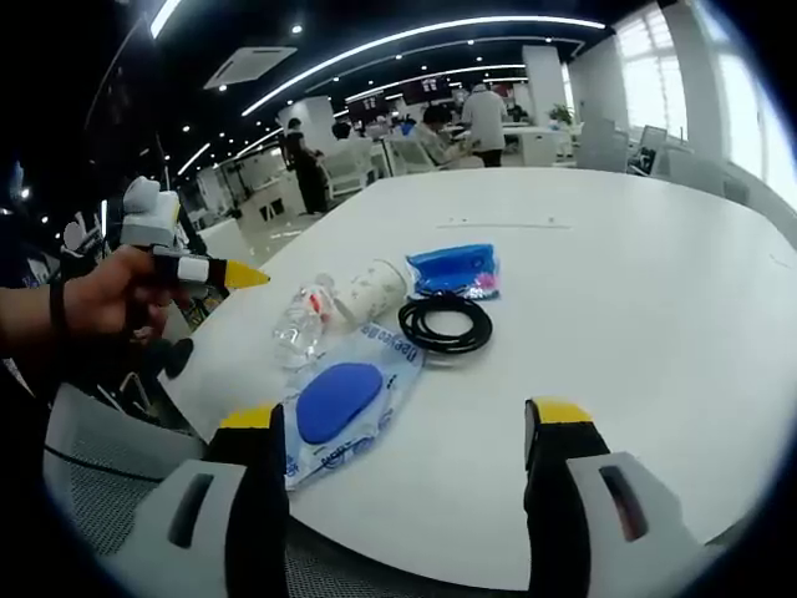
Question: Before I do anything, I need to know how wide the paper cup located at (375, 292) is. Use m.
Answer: 0.06 m

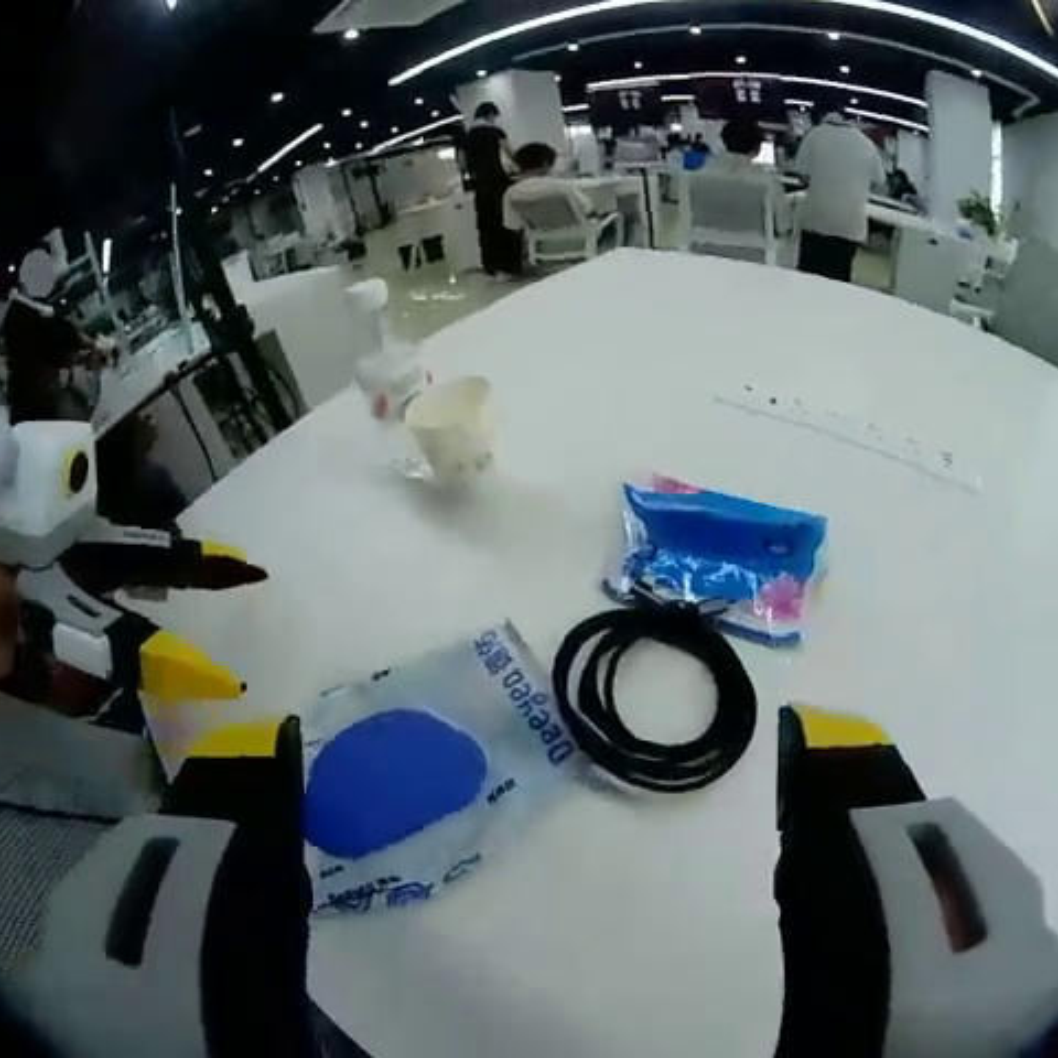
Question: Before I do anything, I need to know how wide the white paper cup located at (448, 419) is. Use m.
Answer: 0.06 m

